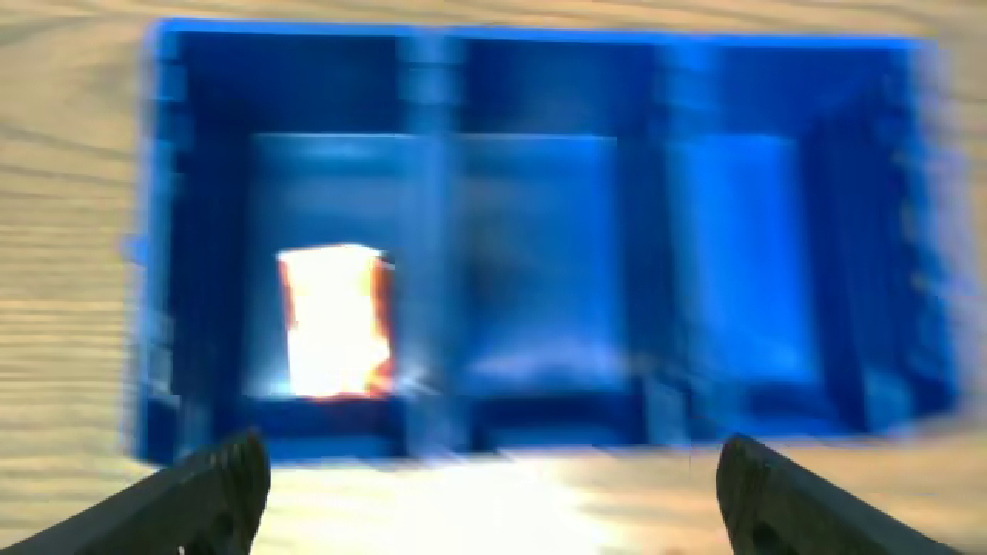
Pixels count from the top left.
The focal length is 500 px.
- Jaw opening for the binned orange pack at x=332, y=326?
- About 1.7 inches
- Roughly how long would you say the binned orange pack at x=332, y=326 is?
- About 2.6 inches
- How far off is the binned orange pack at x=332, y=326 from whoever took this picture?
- About 8.4 inches
